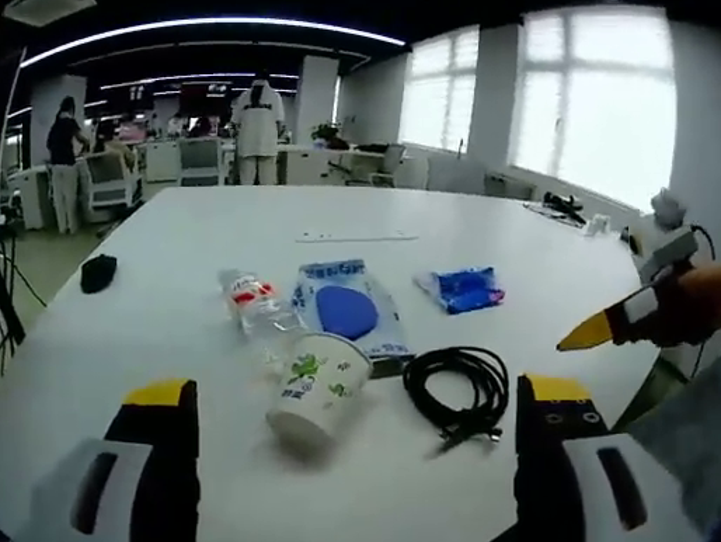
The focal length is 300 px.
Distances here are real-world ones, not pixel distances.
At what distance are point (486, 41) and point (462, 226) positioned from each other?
3.411 meters

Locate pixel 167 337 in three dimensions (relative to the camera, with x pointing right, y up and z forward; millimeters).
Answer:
(-224, -81, 286)

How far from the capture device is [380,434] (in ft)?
0.741

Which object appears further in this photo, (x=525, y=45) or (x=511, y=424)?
(x=525, y=45)

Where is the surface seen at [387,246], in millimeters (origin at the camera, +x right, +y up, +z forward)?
(59, 52, 630)

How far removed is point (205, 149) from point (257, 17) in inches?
101.96

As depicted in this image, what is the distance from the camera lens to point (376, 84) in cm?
526.4

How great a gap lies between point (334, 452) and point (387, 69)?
244.76 inches

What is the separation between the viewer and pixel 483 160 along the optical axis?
10.174 feet

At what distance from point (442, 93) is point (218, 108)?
3091 mm

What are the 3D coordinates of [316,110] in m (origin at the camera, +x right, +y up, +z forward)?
(-0.928, 3.357, 5.506)

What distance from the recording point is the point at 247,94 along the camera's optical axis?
7.541ft

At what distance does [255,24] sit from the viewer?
11.021 ft

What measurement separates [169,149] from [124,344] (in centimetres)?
514.7

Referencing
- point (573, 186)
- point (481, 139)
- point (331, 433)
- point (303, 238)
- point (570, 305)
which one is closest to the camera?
point (331, 433)

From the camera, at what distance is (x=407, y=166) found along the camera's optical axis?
354.8 centimetres

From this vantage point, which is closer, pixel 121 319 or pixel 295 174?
pixel 121 319

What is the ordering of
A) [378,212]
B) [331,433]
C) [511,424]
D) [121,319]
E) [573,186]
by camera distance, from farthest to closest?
1. [573,186]
2. [378,212]
3. [121,319]
4. [511,424]
5. [331,433]

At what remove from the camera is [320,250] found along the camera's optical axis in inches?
22.23

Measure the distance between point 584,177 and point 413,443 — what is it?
272.5cm

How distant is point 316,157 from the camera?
3280 millimetres

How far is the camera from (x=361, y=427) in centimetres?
23.1

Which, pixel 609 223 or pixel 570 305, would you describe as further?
pixel 609 223
